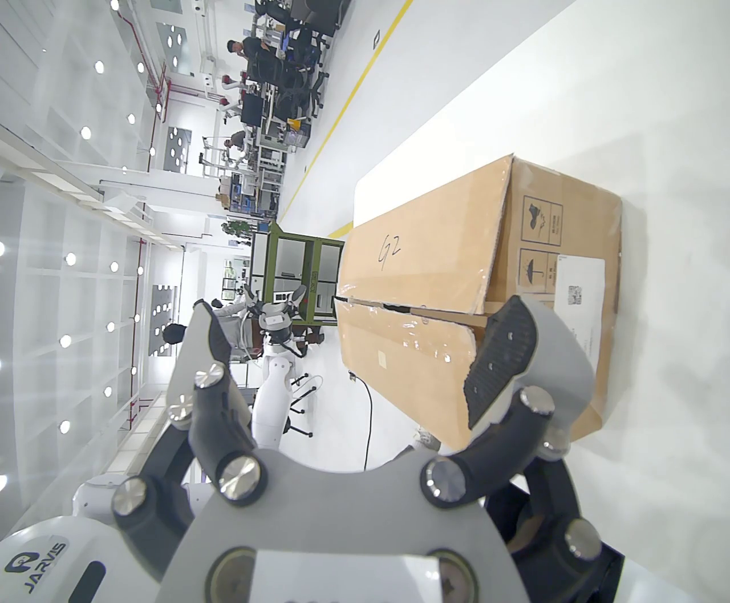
Q1. What is the Euclidean distance between the spot at (198,127) and the box seen at (433,257)?
A1. about 7.42 meters

Q2. Looking at this photo, what's the depth of the box seen at (433,257)?
A2. about 0.25 meters

Q3. What depth would a depth sensor at the camera report for the spot at (490,5)?
A3. about 1.24 meters

Q4. Not the pixel distance, the real one: how far is the spot at (502,41) from the spot at (490,5)?
A4. about 0.29 meters

